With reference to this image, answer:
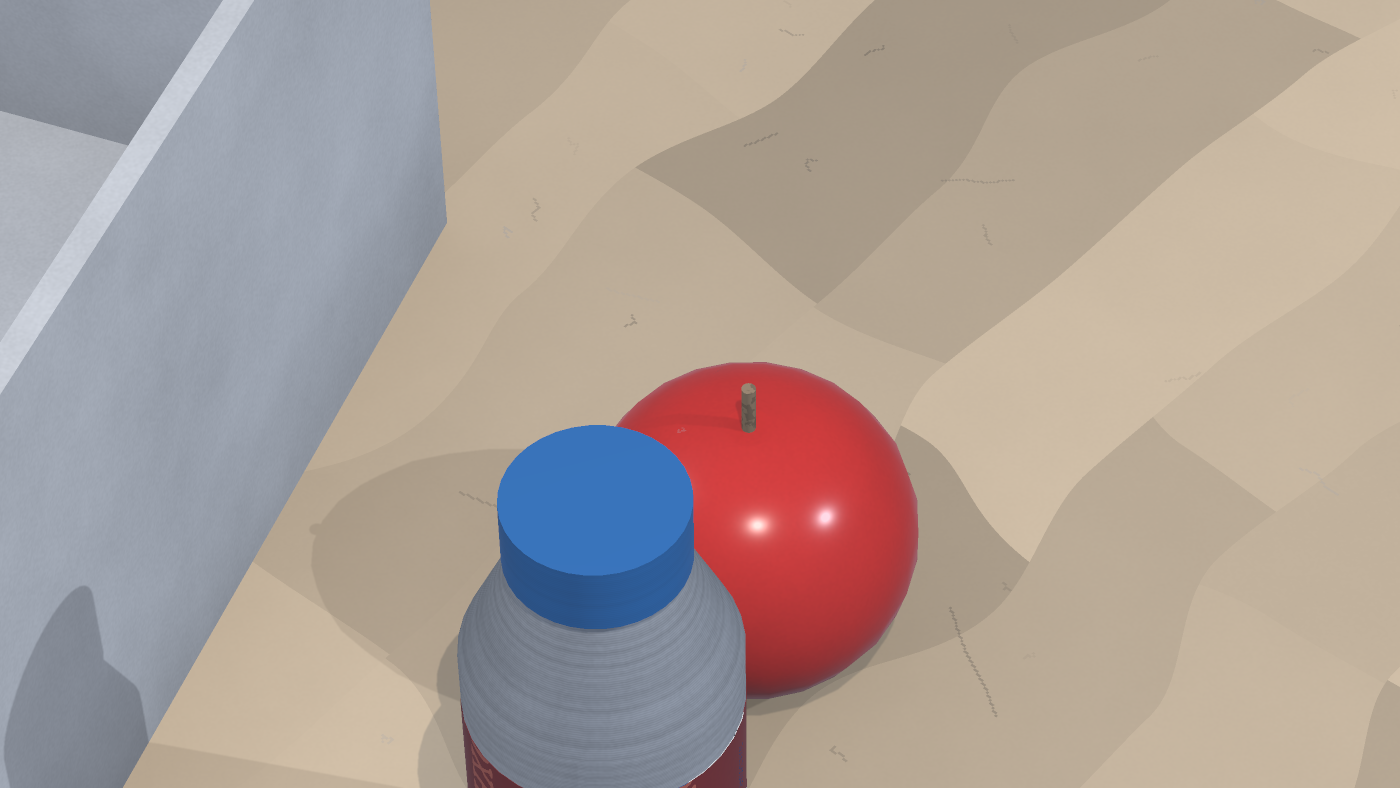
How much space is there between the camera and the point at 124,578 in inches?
29.33

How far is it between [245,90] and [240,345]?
0.174 feet

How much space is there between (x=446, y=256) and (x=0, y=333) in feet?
0.290

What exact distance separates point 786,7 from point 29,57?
0.515 ft

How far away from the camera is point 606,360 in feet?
2.749

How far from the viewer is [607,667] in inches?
26.20

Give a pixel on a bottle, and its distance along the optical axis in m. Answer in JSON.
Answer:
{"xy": [601, 628], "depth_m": 0.661}

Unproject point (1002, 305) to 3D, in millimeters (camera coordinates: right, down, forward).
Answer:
(59, -17, 846)

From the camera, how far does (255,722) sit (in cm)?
78.1

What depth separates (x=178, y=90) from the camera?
28.24 inches

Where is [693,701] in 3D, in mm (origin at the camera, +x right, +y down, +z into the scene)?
(-1, 48, 674)

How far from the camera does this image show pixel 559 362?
83.8 cm

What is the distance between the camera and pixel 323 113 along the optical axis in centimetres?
77.8

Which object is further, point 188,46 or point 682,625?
point 188,46

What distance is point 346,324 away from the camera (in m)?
0.821

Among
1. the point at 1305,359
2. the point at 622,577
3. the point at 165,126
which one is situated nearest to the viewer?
the point at 622,577

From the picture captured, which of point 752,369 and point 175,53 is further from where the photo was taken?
point 175,53

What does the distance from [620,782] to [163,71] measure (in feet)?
0.769
